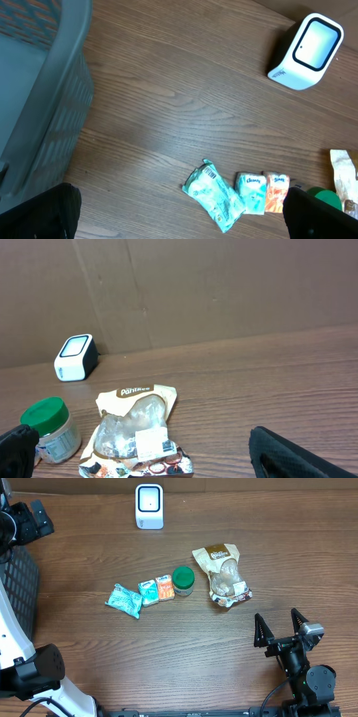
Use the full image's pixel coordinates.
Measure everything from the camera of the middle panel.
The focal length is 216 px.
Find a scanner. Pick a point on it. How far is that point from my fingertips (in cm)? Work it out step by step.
Where the fingertips would meet: pixel (146, 436), depth ~ 9.5 cm
Scanner: pixel (75, 358), depth ~ 56.2 cm
Forward = object depth - fingertip depth = 56.2 - 9.5 = 46.7 cm
Right of the fingertips ~ -18.6 cm
Down from the fingertips ~ -3.2 cm
Distance = sqrt(forward**2 + right**2 + down**2) = sqrt(46.7**2 + (-18.6)**2 + (-3.2)**2) = 50.4 cm
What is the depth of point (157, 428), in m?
0.288
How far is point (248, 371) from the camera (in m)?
0.438
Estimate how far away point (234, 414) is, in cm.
34.2
